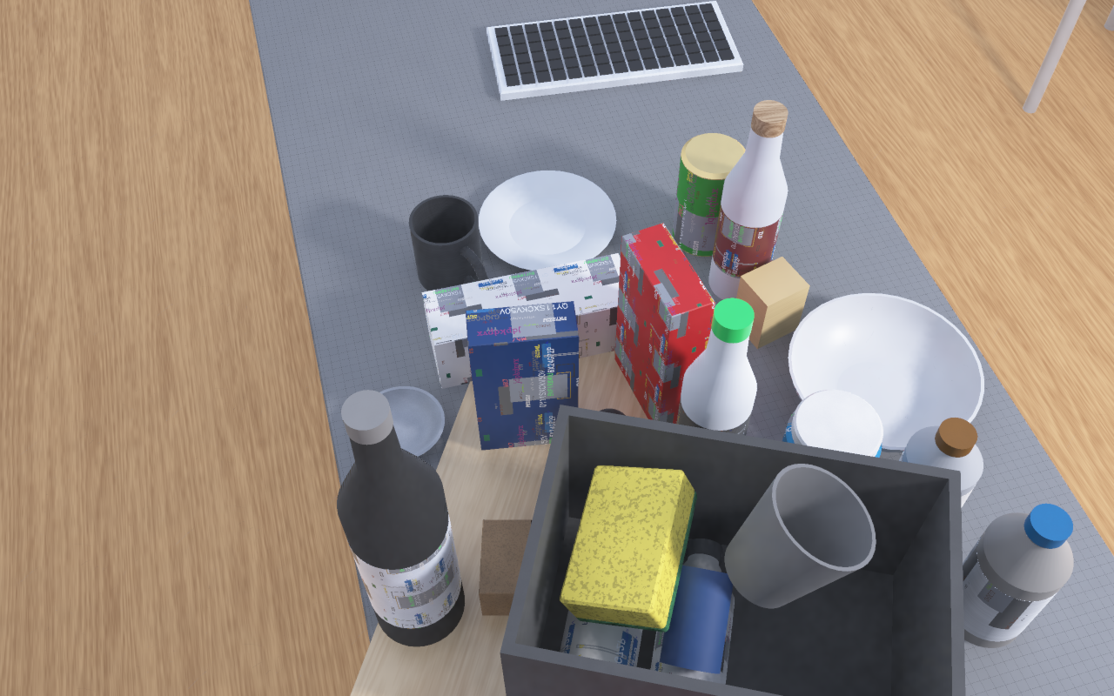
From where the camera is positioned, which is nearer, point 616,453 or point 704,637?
point 704,637

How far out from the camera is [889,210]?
211.3 cm

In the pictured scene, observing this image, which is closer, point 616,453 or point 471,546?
point 616,453

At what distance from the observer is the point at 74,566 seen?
1.675 meters

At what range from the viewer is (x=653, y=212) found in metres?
1.176

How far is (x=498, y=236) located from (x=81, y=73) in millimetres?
1674

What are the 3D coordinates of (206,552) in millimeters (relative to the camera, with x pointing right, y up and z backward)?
(-555, -325, -1687)

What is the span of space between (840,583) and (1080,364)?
1206 mm

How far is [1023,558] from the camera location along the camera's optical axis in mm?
784

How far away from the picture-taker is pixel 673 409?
97.4cm

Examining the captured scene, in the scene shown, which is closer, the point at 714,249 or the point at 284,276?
the point at 714,249

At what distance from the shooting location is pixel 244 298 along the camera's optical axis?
199.5 centimetres

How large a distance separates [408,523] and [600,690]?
17.3 centimetres

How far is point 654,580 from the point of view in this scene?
0.748 meters

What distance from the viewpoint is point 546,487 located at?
30.58 inches

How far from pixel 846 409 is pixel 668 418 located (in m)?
0.173

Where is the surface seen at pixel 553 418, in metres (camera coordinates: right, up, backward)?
(-0.003, -0.064, -0.962)
